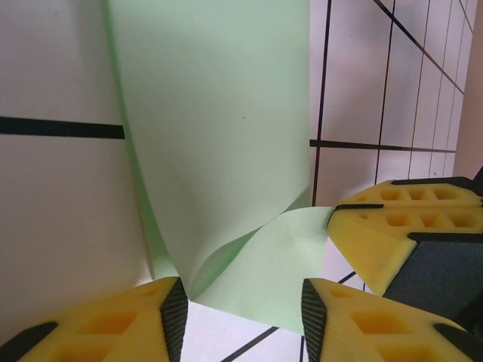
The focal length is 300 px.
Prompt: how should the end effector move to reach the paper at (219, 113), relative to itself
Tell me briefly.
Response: Should be 1.0 cm to the left, 4.5 cm up and 4.4 cm forward.

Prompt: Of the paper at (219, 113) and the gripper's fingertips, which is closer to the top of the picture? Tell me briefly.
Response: The paper at (219, 113) is nearer the top of the picture than the gripper's fingertips.

